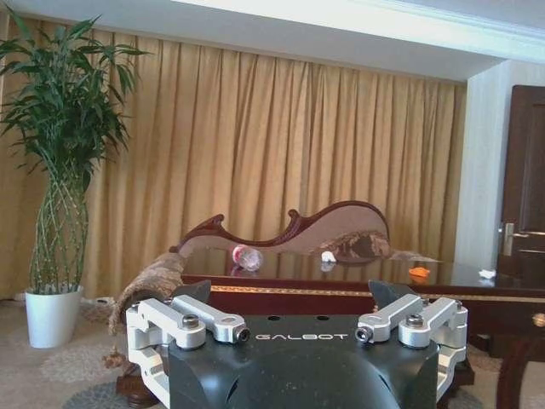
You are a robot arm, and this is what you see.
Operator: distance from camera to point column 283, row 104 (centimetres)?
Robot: Roughly 310.6 centimetres.
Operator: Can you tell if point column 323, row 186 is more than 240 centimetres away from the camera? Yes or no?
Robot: Yes.
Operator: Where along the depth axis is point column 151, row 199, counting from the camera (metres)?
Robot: Approximately 2.929 metres.
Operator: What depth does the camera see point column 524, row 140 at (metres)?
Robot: Around 2.452 metres.
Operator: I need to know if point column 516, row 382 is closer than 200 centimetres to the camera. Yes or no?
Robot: Yes.
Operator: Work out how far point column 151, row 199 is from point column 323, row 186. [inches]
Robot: My estimate is 61.7 inches.
